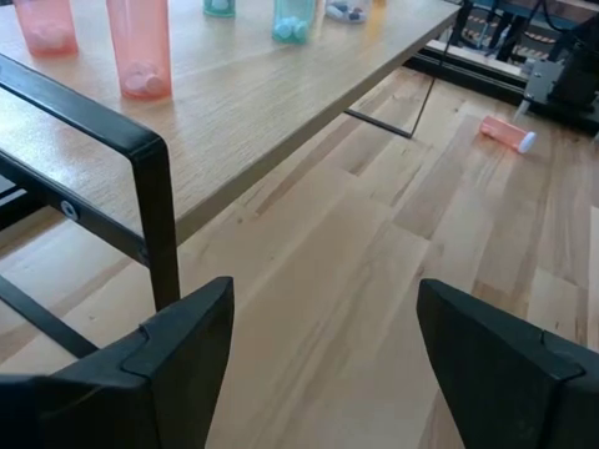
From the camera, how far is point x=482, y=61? 683mm.
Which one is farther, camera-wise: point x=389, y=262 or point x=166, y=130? Point x=389, y=262.
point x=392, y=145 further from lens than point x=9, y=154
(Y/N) Y.
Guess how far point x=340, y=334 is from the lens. 273mm.
